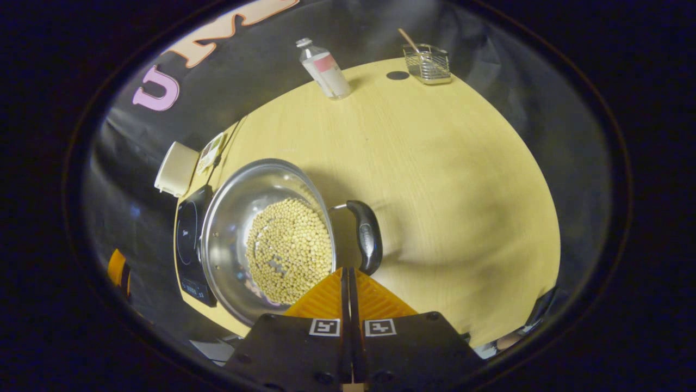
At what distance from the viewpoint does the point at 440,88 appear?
26.3 centimetres

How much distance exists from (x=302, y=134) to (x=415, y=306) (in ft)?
1.275

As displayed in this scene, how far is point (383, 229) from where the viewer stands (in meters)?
0.215

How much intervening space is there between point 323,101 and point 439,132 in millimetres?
281

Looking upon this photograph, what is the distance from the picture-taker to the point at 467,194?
0.191m

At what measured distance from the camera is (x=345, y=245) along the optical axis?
223mm

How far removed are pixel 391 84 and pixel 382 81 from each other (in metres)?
0.028

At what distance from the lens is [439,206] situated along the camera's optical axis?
20.0cm

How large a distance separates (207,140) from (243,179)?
2.045 ft

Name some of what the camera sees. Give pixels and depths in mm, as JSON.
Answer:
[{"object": "worktop", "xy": [435, 163], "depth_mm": 219}, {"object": "pot", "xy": [266, 239], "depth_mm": 262}]

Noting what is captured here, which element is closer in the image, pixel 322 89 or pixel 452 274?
pixel 452 274

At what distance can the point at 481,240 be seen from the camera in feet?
0.542

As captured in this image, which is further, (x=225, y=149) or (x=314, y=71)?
(x=225, y=149)

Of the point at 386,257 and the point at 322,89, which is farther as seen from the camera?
the point at 322,89

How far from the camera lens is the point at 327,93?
0.318 m

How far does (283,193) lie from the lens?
0.261 meters

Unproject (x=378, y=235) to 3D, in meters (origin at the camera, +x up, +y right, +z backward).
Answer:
(-0.034, 0.025, -0.145)

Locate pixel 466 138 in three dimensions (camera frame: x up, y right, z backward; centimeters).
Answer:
(11.2, 18.8, -21.4)
